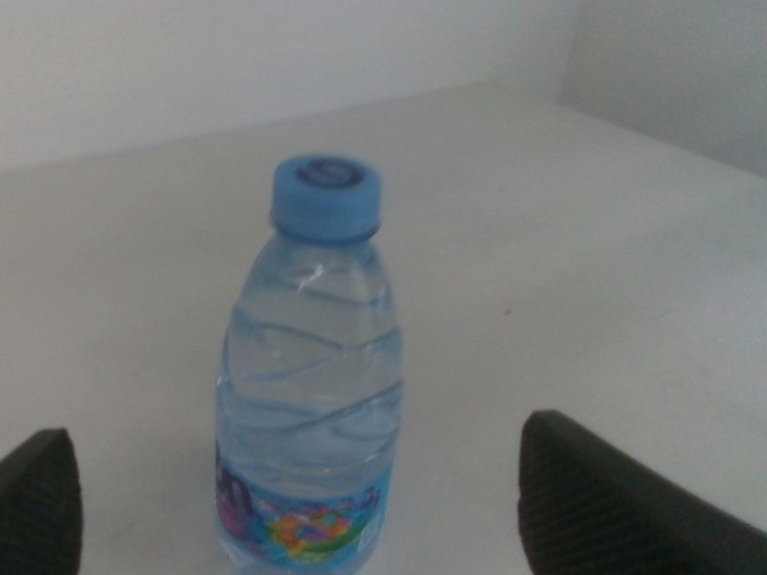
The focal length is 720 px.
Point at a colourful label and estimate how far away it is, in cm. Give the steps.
Pixel: (293, 532)
Edges: (217, 507), (383, 521)
Span in pixels = sqrt((383 - 217)^2 + (521 - 507)^2) = 167 px
Actual span: about 6.0 cm
Depth = focal length * actual span / span in pixels = 720 * 6.0 / 167 = 25.9 cm
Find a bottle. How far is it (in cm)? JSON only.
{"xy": [336, 473], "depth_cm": 22.7}
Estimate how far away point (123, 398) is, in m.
0.368
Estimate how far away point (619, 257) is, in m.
0.523
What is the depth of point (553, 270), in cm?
50.3
